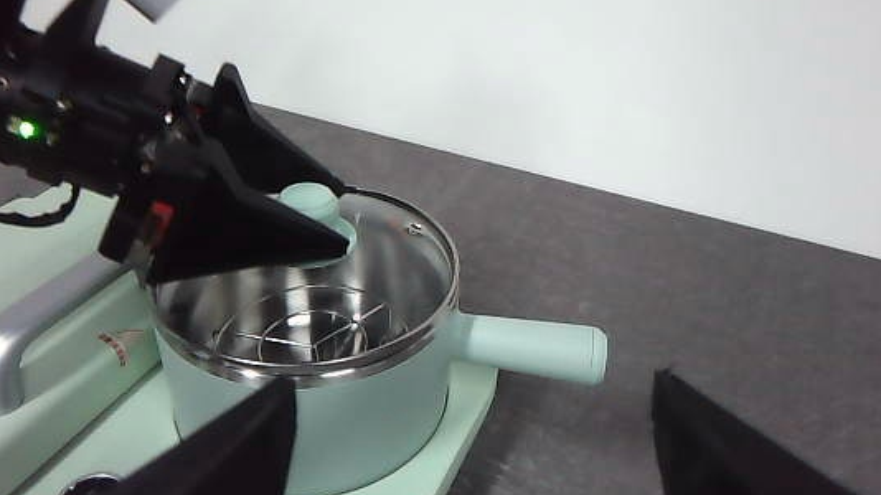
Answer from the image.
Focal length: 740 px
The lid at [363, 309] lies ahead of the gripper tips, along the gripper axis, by 295mm.
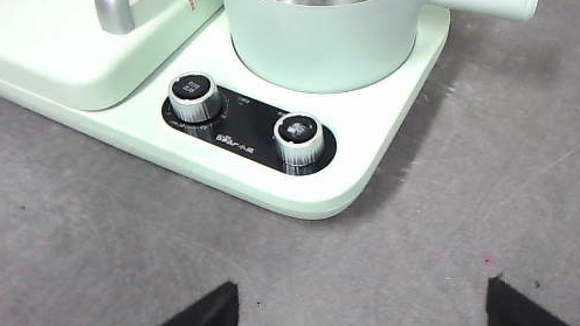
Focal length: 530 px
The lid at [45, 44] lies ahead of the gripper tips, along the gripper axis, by 280mm.
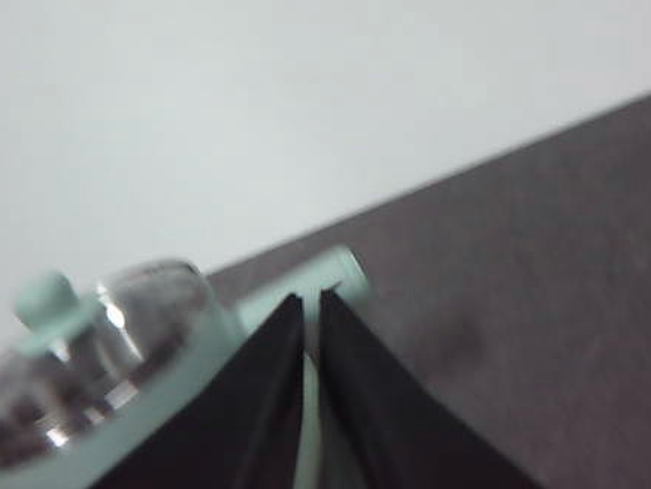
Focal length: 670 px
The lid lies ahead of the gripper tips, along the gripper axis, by 204mm.
